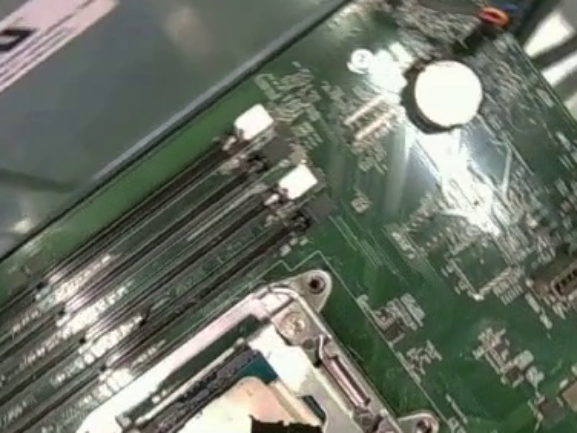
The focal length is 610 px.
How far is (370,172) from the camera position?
191 millimetres

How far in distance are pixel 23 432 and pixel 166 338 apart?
5.2 centimetres

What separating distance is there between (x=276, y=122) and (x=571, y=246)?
102 mm

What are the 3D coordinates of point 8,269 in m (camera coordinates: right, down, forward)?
(-0.085, 0.016, 0.178)

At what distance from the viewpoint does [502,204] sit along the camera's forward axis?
19.6cm

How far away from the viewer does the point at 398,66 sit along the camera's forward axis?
0.19 metres

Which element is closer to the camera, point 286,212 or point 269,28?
point 269,28

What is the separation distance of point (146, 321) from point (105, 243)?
0.088 feet

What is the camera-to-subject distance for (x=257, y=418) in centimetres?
17.9

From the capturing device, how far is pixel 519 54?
0.643 ft

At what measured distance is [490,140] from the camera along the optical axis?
195 mm

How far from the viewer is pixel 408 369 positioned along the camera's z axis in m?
0.19

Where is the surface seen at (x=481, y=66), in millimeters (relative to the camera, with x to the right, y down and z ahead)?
(60, -47, 195)

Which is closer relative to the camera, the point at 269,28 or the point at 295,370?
the point at 269,28

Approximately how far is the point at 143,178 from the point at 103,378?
0.203 ft

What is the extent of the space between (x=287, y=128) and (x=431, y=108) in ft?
0.14

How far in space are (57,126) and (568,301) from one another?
0.537ft

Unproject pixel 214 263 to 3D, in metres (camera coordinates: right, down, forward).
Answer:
(-0.023, 0.014, 0.185)

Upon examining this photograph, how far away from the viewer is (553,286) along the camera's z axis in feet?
0.61

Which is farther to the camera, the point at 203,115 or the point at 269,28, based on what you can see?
the point at 203,115

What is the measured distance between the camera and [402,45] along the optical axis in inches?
7.55
